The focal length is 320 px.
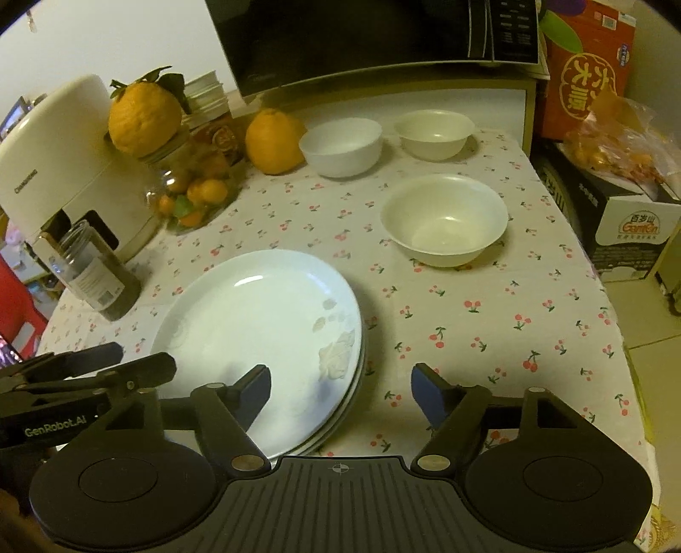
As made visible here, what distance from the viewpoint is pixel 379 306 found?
269 mm

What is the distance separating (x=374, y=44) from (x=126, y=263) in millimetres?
484

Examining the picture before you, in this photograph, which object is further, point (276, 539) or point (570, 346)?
point (570, 346)

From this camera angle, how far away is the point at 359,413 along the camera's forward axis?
0.216 metres

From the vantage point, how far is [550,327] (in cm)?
21.8

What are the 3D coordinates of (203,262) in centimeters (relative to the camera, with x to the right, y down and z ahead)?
(-16.8, -3.8, 35.9)

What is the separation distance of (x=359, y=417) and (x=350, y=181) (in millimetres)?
297

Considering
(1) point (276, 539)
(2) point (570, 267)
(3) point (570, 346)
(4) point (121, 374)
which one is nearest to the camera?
(1) point (276, 539)

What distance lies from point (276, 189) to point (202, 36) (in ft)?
1.090

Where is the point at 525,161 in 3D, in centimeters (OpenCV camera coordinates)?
(25.1, -18.0, 35.5)

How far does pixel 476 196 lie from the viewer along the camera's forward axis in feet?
0.922

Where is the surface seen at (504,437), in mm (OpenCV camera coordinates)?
(102, 91, 166)

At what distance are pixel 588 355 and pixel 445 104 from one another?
0.431 meters

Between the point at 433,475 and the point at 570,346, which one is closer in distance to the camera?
the point at 433,475

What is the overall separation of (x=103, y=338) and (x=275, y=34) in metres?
0.466

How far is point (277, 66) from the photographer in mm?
361

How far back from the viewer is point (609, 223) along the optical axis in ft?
1.406

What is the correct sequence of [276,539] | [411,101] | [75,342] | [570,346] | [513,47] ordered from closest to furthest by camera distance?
[276,539] → [570,346] → [513,47] → [75,342] → [411,101]

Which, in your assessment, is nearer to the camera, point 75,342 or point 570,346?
point 570,346

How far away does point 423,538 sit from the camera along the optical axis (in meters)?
0.037

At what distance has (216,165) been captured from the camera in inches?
15.81

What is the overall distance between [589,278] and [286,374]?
11.06 inches

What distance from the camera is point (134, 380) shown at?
0.471ft
